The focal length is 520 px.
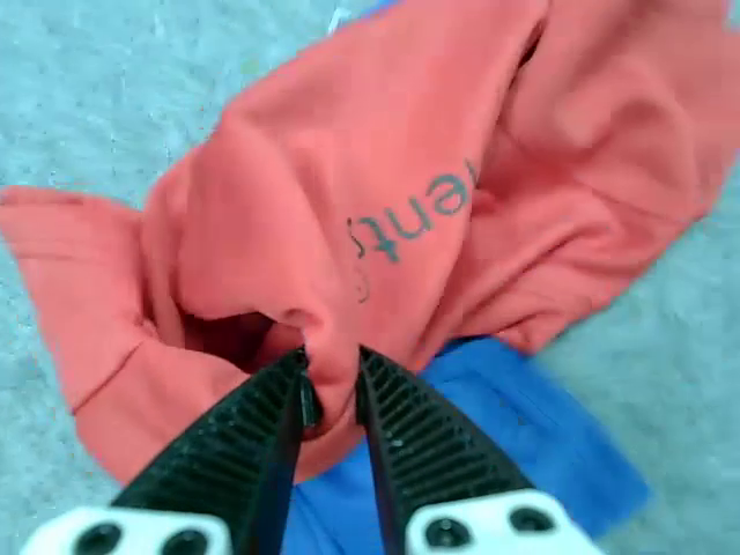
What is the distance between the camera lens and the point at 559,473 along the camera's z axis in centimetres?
20.1

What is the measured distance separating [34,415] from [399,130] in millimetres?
201

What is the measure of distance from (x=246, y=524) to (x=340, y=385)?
2.03 inches

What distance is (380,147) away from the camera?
0.581 ft

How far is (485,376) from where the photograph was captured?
20.3cm

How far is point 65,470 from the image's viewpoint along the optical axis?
231 mm

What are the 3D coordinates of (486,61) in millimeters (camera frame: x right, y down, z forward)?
(45, -73, 184)

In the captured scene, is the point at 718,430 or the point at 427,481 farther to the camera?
the point at 718,430

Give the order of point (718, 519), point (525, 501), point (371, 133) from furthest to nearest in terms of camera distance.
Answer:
point (718, 519)
point (371, 133)
point (525, 501)

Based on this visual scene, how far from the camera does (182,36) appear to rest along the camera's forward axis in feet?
0.745

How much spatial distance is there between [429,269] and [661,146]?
10.0cm

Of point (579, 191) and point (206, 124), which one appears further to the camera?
point (206, 124)

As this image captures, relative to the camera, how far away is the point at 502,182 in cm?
19.6

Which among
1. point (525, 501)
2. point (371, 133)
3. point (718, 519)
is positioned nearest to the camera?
point (525, 501)

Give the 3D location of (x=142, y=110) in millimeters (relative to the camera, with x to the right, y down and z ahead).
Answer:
(-92, -69, 228)

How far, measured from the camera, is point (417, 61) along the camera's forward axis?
0.184 meters

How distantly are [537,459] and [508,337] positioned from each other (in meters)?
0.048

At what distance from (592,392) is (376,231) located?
114mm

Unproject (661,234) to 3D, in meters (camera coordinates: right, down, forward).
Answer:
(0.113, -0.014, 0.195)

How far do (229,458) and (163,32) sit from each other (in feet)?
0.662

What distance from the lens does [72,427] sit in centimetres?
23.2

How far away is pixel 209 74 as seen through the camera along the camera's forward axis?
0.225 meters
